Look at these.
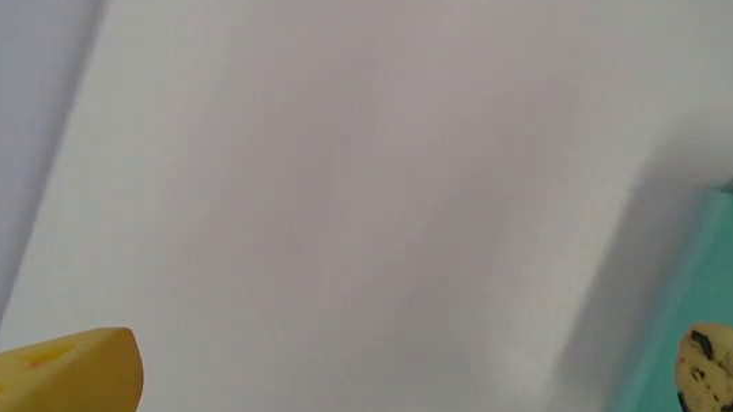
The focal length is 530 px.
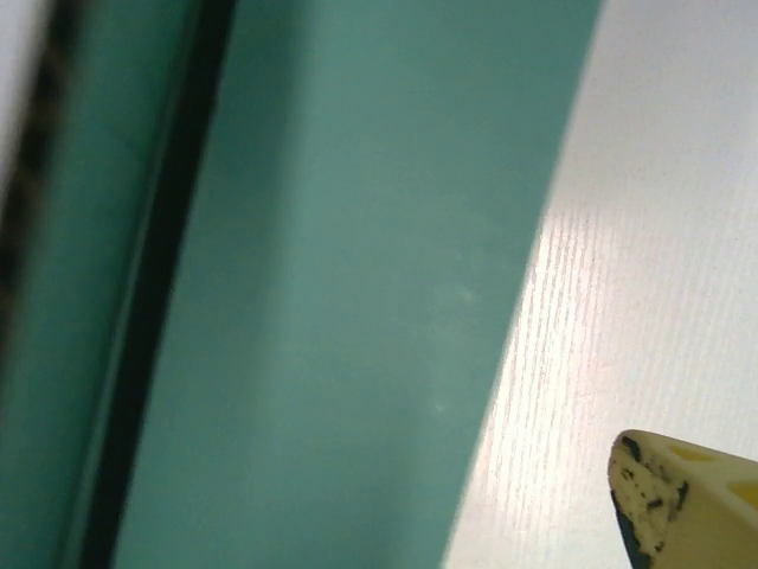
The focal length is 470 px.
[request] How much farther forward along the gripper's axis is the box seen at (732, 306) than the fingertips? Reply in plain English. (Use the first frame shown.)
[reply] 3.6 inches forward.
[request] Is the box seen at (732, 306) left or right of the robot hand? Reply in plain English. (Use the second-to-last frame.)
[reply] Hmm, right.
